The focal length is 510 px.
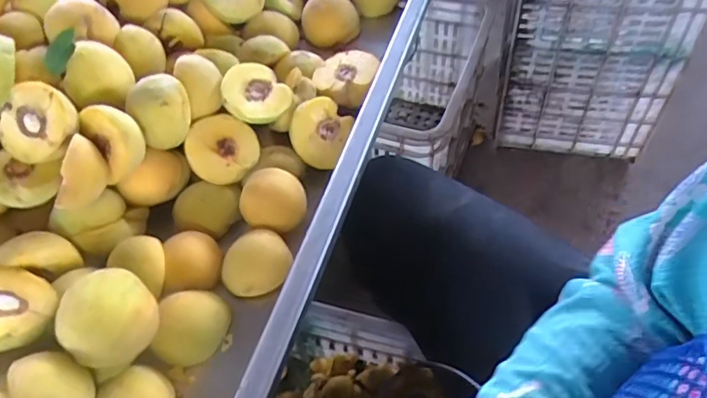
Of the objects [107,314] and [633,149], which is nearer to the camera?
[107,314]

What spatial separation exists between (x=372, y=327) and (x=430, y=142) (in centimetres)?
28.5

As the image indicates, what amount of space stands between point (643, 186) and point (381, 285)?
2.211ft

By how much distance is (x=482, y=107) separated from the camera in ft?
3.493

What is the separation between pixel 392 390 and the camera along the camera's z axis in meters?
0.576

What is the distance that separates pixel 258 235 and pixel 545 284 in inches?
9.78

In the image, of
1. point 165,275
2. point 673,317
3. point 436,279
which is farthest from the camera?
point 436,279

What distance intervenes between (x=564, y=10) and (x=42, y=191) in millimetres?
708

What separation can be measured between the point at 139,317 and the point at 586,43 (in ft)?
2.435

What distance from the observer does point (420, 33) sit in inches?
38.16

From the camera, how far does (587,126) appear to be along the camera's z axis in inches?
36.36

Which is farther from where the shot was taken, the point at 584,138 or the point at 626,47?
the point at 584,138

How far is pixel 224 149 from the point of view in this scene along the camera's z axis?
0.479 meters

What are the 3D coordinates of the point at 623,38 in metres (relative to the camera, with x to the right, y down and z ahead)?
(0.418, -0.248, 0.789)

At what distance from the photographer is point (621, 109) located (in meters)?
0.882

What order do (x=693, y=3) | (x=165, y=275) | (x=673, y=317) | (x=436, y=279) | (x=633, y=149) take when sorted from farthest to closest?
1. (x=633, y=149)
2. (x=693, y=3)
3. (x=436, y=279)
4. (x=165, y=275)
5. (x=673, y=317)

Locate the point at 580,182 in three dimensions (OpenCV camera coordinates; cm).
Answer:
(43.0, -3.1, 96.6)

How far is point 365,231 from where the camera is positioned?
49.1cm

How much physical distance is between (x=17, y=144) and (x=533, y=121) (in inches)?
31.81

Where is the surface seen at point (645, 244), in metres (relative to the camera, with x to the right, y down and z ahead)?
(0.165, 0.025, 0.287)

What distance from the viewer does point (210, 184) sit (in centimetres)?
47.4

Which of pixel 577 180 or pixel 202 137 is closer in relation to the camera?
pixel 202 137

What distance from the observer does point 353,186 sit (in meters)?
0.448
